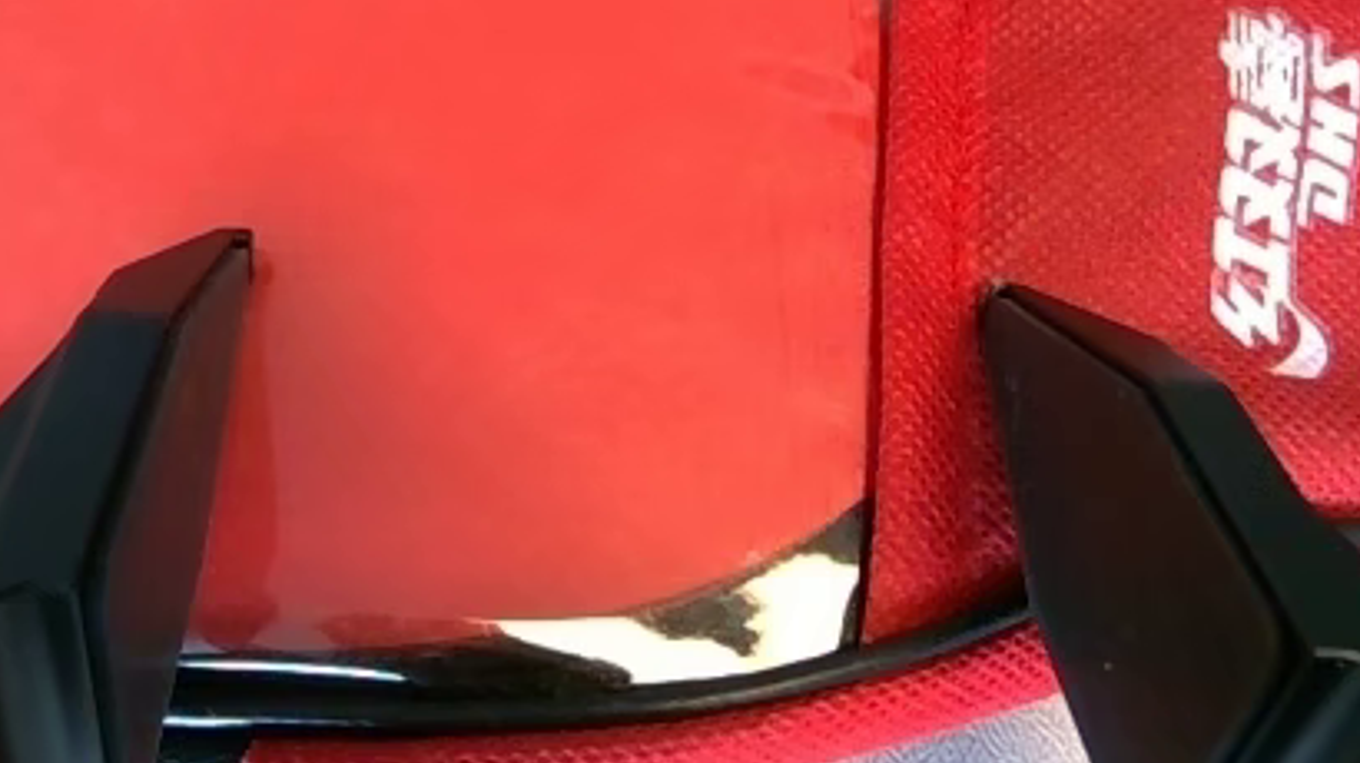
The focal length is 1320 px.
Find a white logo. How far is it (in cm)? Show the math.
Location: (1292, 134)
Endpoints: (1219, 191), (1351, 197)
Span in pixels = √((1351 - 1219)² + (197 - 191)²) = 132 px
Physical span ≈ 1.4 cm
Depth = focal length · physical span / span in pixels = 1320 · 1.4 / 132 = 14.0 cm
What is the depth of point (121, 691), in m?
0.082
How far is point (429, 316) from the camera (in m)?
0.123
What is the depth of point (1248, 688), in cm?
8.0
